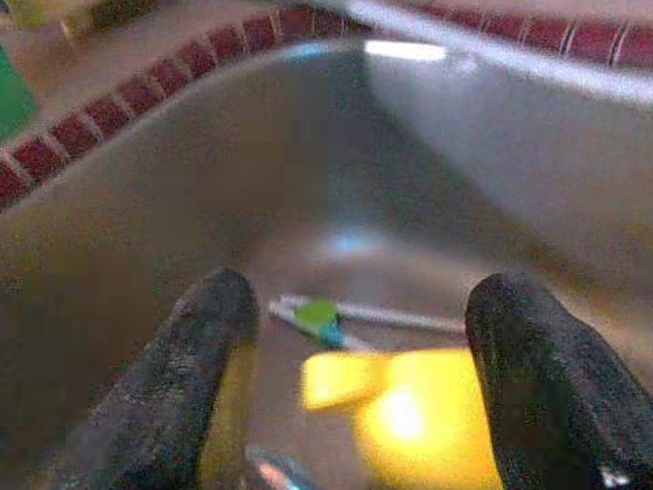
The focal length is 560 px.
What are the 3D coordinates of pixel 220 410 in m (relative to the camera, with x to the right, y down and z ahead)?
(-0.013, 0.020, 0.067)

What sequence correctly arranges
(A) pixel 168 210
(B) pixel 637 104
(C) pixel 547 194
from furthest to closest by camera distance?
(A) pixel 168 210, (C) pixel 547 194, (B) pixel 637 104

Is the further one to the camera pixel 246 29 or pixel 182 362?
pixel 246 29

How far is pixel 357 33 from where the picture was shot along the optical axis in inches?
10.66

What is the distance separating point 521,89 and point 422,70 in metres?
0.048

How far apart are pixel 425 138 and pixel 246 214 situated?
11.2 centimetres

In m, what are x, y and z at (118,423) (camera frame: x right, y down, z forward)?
(-0.023, 0.020, 0.061)

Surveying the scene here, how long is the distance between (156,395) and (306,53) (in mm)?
245

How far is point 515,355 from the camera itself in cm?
7.7

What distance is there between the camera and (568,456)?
6.2 centimetres

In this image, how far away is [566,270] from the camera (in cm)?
27.1

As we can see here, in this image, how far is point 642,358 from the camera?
26.0cm

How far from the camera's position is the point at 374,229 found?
32.8 centimetres

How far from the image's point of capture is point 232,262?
333mm

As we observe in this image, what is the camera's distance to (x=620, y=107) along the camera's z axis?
0.658 ft

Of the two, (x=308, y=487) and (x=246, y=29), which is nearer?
(x=308, y=487)

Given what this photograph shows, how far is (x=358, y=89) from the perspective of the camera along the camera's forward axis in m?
0.280

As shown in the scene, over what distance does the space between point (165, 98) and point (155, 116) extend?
0.037ft

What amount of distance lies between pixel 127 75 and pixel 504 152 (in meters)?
0.186

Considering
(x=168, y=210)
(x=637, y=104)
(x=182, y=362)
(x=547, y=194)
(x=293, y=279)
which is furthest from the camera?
(x=293, y=279)

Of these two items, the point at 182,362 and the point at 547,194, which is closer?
the point at 182,362

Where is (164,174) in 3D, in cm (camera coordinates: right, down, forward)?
(-8.3, -3.6, 28.2)

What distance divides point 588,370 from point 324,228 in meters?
0.273
